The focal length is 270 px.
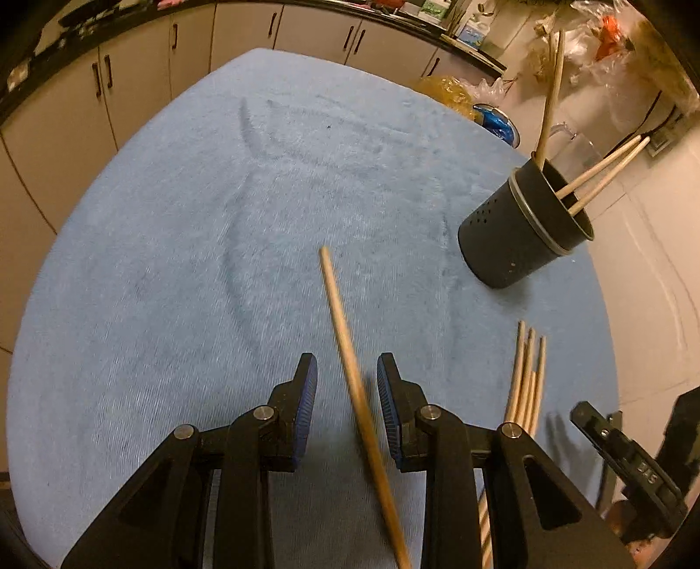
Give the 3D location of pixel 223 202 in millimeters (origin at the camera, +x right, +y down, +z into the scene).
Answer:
(-85, -61, 163)

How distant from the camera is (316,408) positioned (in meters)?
0.131

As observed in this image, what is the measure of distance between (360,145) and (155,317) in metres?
0.227

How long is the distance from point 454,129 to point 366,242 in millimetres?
305

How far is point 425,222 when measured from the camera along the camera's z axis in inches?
8.52

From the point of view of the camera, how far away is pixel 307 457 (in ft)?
0.389

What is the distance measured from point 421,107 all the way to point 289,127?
250mm

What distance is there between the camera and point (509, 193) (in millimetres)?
157

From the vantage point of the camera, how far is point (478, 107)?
663 millimetres

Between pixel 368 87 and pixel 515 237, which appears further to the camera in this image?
pixel 368 87

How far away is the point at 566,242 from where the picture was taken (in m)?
0.142

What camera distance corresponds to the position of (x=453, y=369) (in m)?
0.167

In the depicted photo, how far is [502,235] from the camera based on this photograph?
17.3 centimetres

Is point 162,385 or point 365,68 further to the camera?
point 365,68

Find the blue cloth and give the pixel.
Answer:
(175, 285)

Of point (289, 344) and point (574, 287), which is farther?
point (574, 287)

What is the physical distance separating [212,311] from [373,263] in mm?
107

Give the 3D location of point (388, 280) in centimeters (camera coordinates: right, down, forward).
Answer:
(2.7, -0.8, 17.9)
